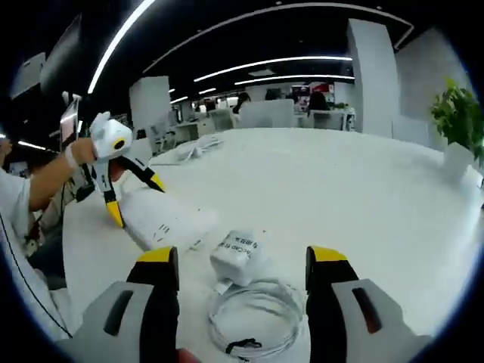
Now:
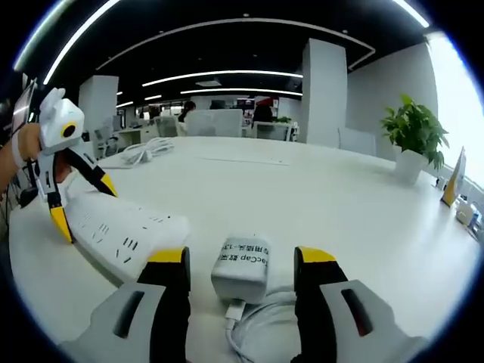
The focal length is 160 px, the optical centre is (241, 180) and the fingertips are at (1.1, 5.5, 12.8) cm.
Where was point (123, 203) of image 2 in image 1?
[168, 198]
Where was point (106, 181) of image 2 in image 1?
[155, 180]
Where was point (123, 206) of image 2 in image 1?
[167, 200]
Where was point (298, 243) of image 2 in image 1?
[315, 243]
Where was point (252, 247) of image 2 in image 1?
[244, 240]
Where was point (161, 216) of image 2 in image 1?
[194, 209]
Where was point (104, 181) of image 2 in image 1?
[154, 180]
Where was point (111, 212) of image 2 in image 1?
[156, 205]
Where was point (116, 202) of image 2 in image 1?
[162, 197]
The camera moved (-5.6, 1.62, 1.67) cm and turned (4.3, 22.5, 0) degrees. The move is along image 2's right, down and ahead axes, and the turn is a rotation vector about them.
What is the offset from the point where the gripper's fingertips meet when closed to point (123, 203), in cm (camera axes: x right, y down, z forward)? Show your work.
In image 1: (168, 198)
Lens distortion: too large to triangulate
Depth by eye ≈ 16.3 cm
Right of the camera ≈ -15.2 cm
Down from the camera ≈ 2.9 cm
From the fingertips = (right, down, depth) − fingertips = (-15.2, 2.9, 16.3) − (1.1, 5.5, 12.8) = (-16.3, -2.6, 3.5) cm
Between the fingers? no
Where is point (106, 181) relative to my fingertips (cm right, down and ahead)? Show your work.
In image 1: (155, 180)
Lens distortion: too large to triangulate
Depth by eye ≈ 19.5 cm
Right of the camera ≈ -22.6 cm
Down from the camera ≈ 0.2 cm
From the fingertips = (right, down, depth) − fingertips = (-22.6, 0.2, 19.5) − (1.1, 5.5, 12.8) = (-23.7, -5.3, 6.7) cm
Between the fingers? no
